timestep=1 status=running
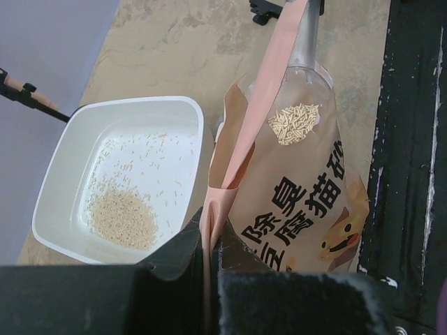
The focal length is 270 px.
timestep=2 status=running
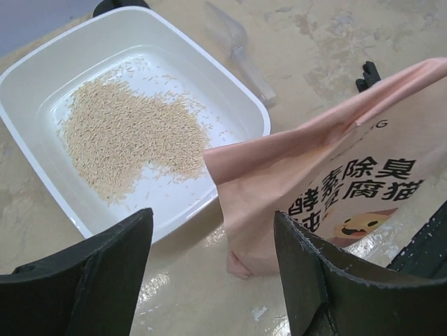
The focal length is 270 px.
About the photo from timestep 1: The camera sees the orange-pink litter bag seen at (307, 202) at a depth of 18 centimetres.
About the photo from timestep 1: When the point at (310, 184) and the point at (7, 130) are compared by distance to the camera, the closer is the point at (310, 184).
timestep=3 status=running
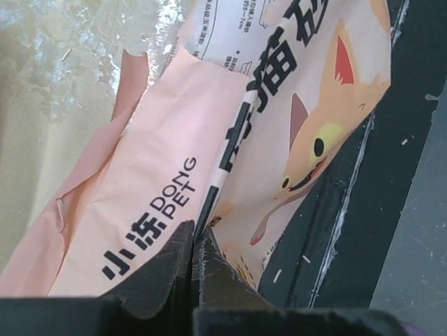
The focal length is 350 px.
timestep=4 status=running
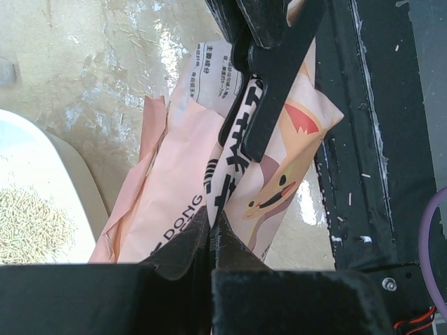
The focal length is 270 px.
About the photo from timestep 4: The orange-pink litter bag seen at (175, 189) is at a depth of 17 centimetres.
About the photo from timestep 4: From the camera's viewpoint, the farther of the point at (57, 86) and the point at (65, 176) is the point at (57, 86).
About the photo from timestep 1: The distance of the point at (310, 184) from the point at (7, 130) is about 72 centimetres.
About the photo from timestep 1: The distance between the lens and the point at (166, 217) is 46 centimetres.
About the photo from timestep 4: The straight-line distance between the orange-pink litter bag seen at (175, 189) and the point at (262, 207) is 6 centimetres.
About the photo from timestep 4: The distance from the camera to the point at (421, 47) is 25 centimetres.
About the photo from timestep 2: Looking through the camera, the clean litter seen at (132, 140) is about 43 centimetres away.
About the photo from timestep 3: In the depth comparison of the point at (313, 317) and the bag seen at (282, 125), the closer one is the point at (313, 317).
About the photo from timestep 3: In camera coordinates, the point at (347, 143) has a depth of 29 centimetres.
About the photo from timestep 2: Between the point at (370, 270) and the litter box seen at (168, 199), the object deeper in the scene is the litter box seen at (168, 199).
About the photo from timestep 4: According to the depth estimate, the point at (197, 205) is 16 centimetres from the camera.
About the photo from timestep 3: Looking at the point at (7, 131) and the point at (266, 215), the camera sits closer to the point at (266, 215).
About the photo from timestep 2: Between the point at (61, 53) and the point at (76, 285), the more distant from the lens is the point at (61, 53).
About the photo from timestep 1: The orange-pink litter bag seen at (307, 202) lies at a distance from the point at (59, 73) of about 77 centimetres.
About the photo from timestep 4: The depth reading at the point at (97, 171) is 29 centimetres.
